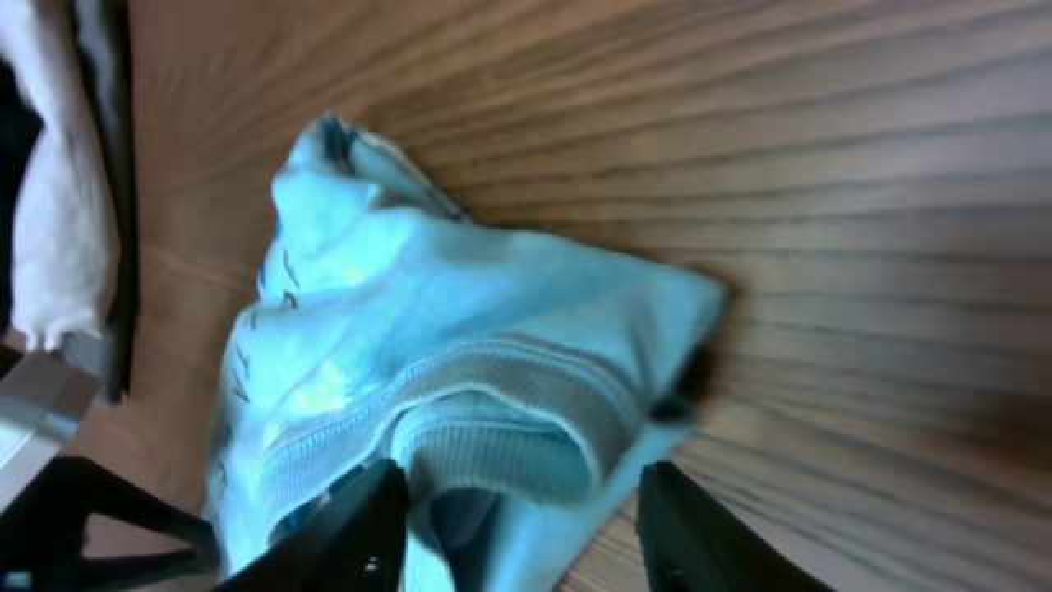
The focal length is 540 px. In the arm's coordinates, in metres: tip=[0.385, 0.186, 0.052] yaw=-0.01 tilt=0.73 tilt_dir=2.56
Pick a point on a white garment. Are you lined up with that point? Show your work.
White garment: pixel (68, 249)
Going straight down, the gripper lands at: (520, 489)
Offset right in the image ~ -0.428 m
Offset up in the image ~ 0.047 m
Image right, in the arm's axes = (cos(yaw), sin(yaw)) = (cos(-0.01), sin(-0.01)) = (1.000, -0.010)
Image up, in the arm's axes = (-sin(yaw), cos(yaw)) = (0.010, 1.000)
Move = offset right * image right + offset up * image up = -0.428 * (1.000, -0.010) + 0.047 * (0.010, 1.000) = (-0.428, 0.051) m
Goal = tip + move = (0.385, 0.186) + (-0.428, 0.051) = (-0.043, 0.237) m
Length of the move = sqrt((-0.428)**2 + 0.051**2) = 0.431 m
Lined up (within 0.02 m)? 0.431 >= 0.02, so no
